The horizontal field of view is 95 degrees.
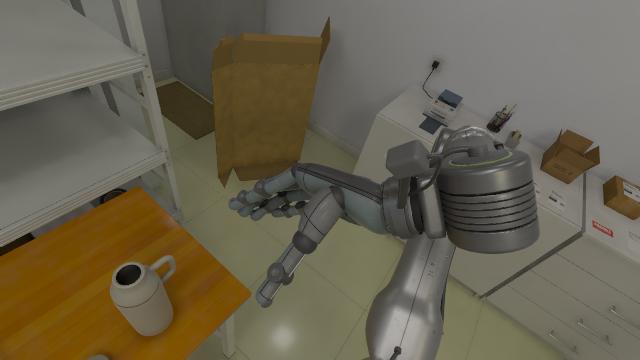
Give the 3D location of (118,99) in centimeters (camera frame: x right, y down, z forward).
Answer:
(-101.1, -40.4, 148.3)

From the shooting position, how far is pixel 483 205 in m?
0.229

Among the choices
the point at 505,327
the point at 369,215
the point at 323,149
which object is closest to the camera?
the point at 369,215

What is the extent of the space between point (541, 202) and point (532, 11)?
95.9cm

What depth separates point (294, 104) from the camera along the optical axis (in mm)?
2061

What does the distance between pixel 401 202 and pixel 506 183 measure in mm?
78

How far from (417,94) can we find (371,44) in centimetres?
50.0

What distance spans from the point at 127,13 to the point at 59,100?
2.332 ft

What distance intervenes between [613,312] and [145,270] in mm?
1992

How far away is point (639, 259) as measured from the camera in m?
1.284

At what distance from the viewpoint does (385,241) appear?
6.970 feet

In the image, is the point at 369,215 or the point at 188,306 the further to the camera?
the point at 188,306

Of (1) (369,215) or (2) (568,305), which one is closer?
(1) (369,215)

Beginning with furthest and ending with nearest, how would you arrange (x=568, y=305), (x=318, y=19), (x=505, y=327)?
(x=318, y=19) → (x=505, y=327) → (x=568, y=305)

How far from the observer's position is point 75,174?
1.000 m

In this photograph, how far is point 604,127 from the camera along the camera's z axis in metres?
1.556

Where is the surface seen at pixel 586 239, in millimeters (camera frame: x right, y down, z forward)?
(1224, 273, 1358)

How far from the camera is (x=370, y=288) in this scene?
6.093 ft

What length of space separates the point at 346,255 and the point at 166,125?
1.815 meters

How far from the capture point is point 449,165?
10.09 inches

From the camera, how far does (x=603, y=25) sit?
137.1 centimetres

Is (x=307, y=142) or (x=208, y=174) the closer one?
(x=208, y=174)

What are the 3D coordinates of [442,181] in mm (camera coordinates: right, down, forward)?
(104, 1, 252)
